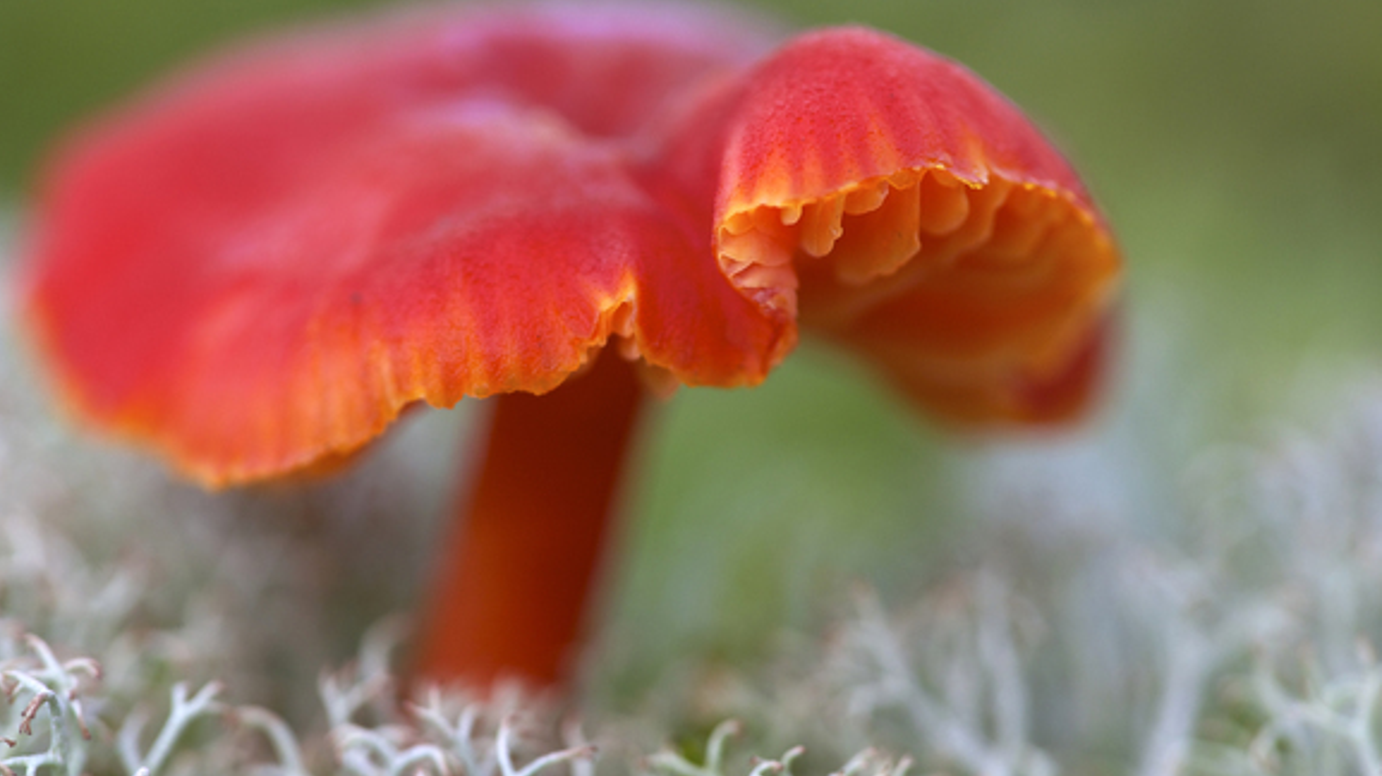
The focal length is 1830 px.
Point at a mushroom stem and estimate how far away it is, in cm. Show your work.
Position in the image: (532, 532)
Edges: (473, 683), (607, 350)
Apparent size = sqrt((607 - 473)^2 + (683 - 350)^2) = 359 px
True size ≈ 1.3 cm
Depth = focal length * true size / apparent size = 1830 * 1.3 / 359 = 6.6 cm
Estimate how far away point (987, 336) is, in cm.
6.5
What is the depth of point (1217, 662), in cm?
6.2
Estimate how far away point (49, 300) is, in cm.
6.4
